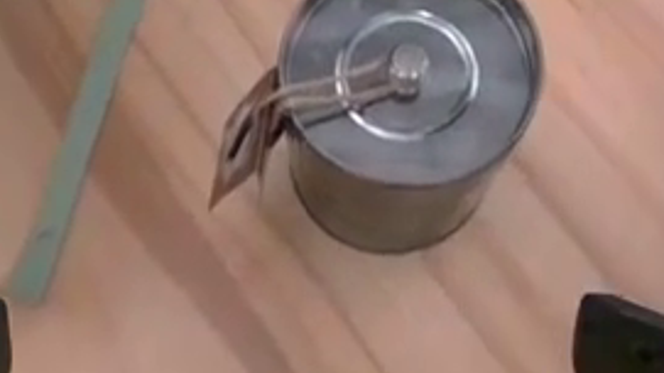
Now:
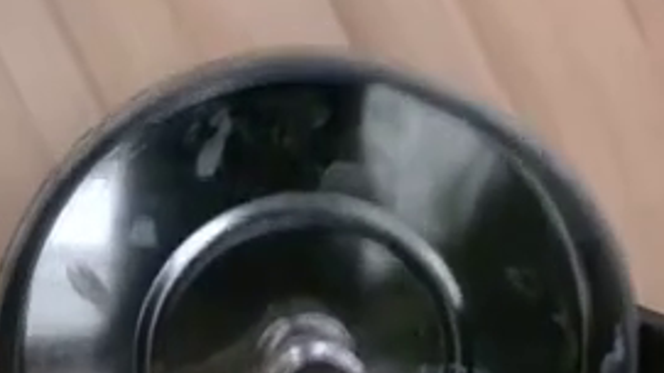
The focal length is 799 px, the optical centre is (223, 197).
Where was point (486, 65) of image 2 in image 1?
hidden
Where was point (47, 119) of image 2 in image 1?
hidden
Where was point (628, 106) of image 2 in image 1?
[580, 46]
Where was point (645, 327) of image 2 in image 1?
on the gripper
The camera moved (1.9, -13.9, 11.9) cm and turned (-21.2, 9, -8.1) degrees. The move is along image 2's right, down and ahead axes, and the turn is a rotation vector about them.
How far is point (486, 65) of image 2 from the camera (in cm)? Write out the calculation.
In image 1: hidden, so can't triangulate
Depth by eye ≈ 17.9 cm
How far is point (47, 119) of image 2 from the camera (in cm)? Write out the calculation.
In image 1: hidden, so can't triangulate
Depth by eye ≈ 17.7 cm
